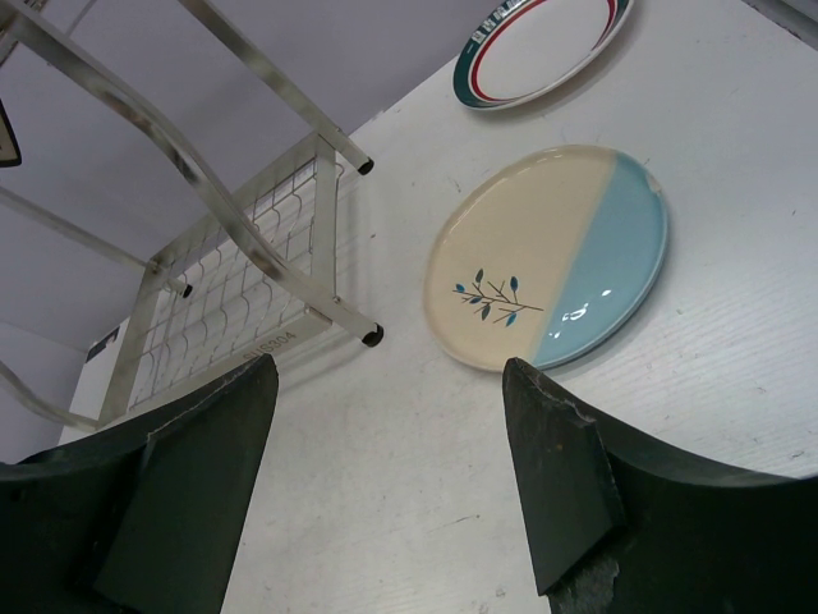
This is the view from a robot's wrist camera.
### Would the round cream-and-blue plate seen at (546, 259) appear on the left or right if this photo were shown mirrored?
left

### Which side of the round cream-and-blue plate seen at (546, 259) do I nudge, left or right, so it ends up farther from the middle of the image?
left

